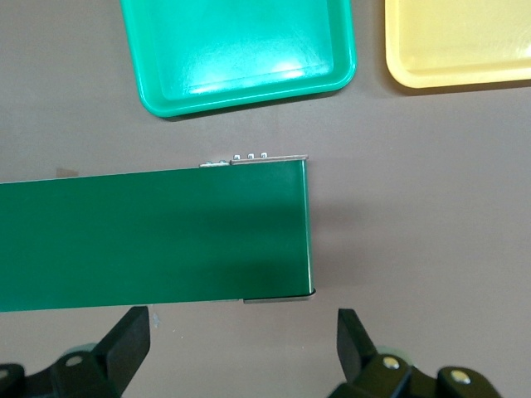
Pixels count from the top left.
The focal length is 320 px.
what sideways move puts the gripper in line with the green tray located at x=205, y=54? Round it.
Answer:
Left 6 centimetres
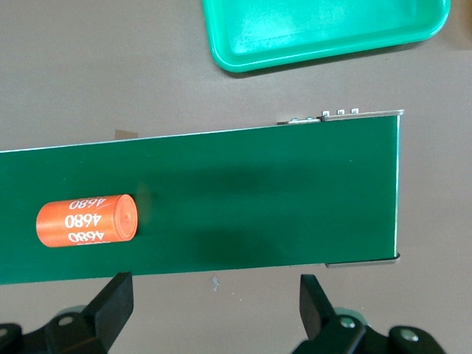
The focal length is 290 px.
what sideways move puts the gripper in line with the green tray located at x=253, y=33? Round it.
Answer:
Right 3 centimetres
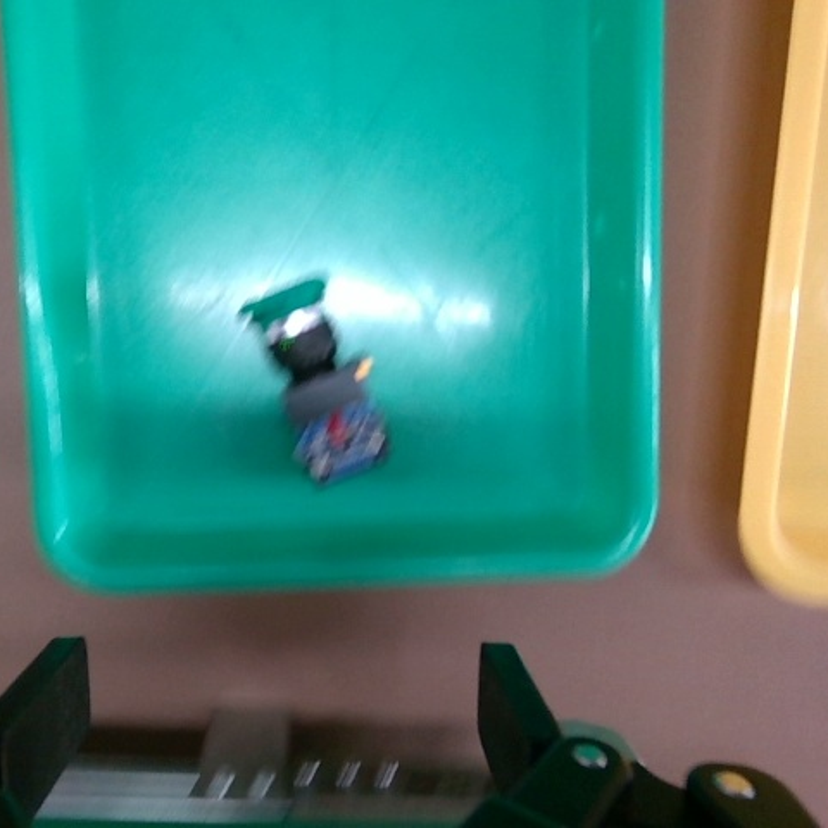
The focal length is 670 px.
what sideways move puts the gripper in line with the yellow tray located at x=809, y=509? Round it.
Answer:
Right 22 centimetres
